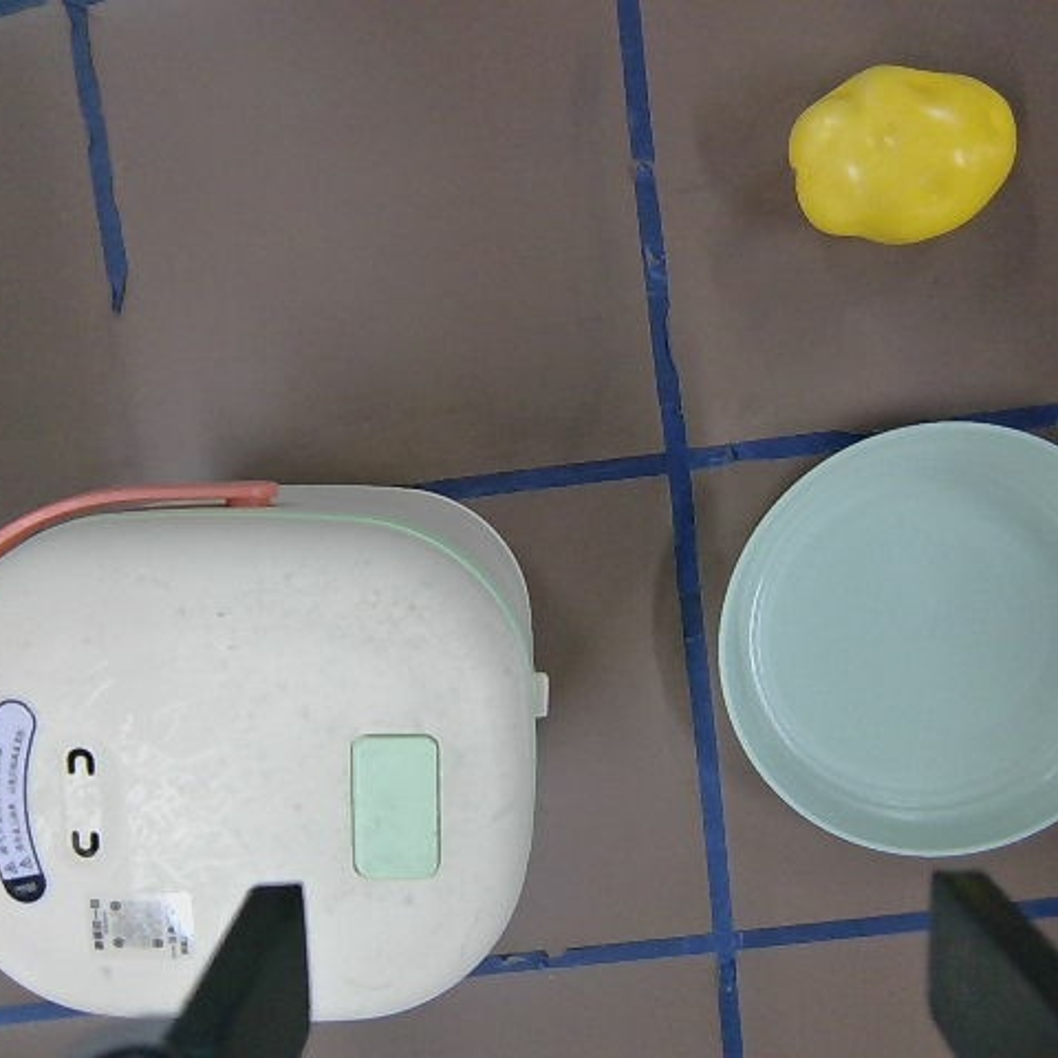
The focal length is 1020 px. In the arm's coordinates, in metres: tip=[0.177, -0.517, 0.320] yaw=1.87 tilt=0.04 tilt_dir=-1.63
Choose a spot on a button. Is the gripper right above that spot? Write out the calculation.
Button: pixel (395, 805)
Spot straight below the gripper: (588, 598)
Offset right in the image ~ -0.061 m
Offset up in the image ~ -0.034 m
Image right, in the arm's axes = (cos(yaw), sin(yaw)) = (cos(1.87), sin(1.87)) = (-0.295, 0.956)
Image up, in the arm's axes = (-sin(yaw), cos(yaw)) = (-0.956, -0.295)
Move = offset right * image right + offset up * image up = -0.061 * (-0.295, 0.956) + (-0.034) * (-0.956, -0.295) = (0.050, -0.048) m
Goal = tip + move = (0.177, -0.517) + (0.050, -0.048) = (0.227, -0.565) m
Length of the move = sqrt(0.050**2 + (-0.048)**2) = 0.069 m
Lined up (within 0.02 m)? 0.069 >= 0.02, so no
